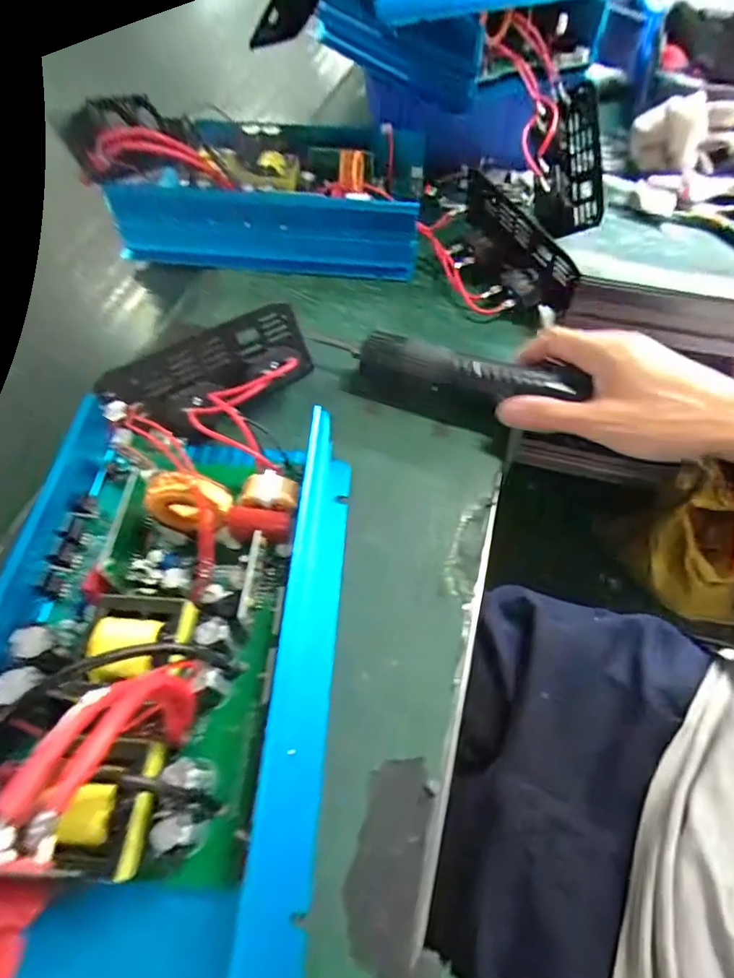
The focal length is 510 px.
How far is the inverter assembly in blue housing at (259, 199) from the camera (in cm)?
44.3
